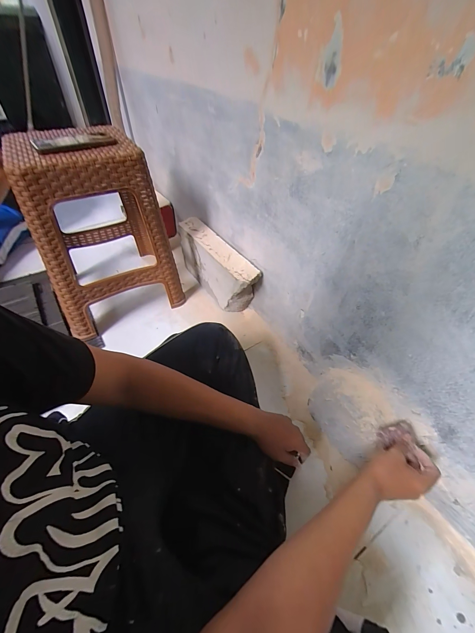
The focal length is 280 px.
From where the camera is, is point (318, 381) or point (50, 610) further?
point (318, 381)

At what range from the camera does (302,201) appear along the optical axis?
22.03 inches

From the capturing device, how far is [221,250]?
845 millimetres

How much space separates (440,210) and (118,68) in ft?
4.775

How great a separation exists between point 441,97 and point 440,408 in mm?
442

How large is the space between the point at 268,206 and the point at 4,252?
3.746 ft

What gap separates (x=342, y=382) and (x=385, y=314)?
19.6 cm

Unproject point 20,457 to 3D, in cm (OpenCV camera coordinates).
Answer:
(-20.5, 13.3, 26.1)

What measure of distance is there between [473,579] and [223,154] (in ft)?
3.483

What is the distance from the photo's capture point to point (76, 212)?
1.420 m

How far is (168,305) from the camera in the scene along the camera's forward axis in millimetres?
961

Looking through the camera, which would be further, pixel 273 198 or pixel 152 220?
pixel 152 220

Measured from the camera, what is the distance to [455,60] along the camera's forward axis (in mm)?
289

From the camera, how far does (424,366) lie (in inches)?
18.18

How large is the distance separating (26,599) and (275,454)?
395mm

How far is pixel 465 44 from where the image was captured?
277 mm

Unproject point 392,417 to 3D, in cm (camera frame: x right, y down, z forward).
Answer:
(30.3, 19.8, 54.4)

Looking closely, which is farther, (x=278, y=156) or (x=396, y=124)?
(x=278, y=156)

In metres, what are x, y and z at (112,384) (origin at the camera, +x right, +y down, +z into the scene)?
(-0.184, 0.100, 0.410)

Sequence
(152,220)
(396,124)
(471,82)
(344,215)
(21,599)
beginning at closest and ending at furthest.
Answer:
(21,599) < (471,82) < (396,124) < (344,215) < (152,220)

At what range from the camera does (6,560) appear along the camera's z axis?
0.682 ft

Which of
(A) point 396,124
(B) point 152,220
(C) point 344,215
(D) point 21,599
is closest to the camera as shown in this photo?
(D) point 21,599

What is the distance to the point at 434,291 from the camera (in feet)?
1.320
